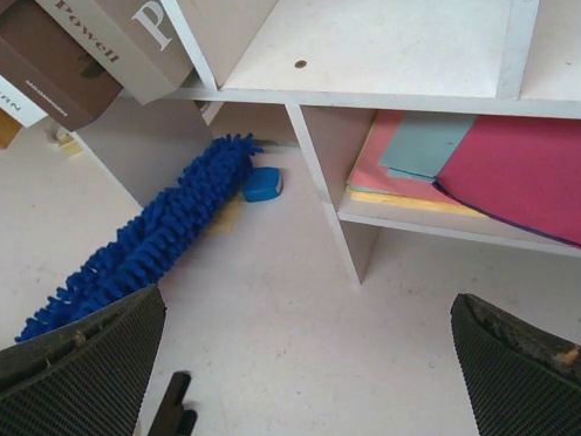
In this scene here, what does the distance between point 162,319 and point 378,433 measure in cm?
30.4

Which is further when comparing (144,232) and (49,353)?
(144,232)

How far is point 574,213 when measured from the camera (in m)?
0.31

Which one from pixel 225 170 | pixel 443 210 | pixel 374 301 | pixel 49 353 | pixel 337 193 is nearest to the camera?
pixel 49 353

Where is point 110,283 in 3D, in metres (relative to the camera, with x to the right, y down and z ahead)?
(-0.168, 0.061, 0.438)

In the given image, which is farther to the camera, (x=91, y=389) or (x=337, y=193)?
(x=337, y=193)

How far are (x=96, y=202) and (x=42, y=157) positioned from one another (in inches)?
7.69

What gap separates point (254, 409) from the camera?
0.43 meters

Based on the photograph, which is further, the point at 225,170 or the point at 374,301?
the point at 225,170

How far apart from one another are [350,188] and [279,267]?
0.563 feet

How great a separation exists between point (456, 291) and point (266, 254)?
0.21 meters

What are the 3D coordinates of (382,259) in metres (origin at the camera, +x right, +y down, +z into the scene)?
(0.098, 0.044, 0.488)

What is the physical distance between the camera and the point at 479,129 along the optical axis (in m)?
0.35

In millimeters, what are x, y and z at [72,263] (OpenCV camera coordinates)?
(-290, 61, 626)

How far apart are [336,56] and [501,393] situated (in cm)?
24.2

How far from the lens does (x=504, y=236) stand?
0.33 m

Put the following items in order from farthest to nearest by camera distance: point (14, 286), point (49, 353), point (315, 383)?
point (14, 286)
point (315, 383)
point (49, 353)

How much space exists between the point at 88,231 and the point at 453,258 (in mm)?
487

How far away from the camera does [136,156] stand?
20.19 inches

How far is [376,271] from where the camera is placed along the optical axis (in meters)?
0.48

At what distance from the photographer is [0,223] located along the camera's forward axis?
727 mm

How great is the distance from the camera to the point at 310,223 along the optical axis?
1.796 ft

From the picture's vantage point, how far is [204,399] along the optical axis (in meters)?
0.45
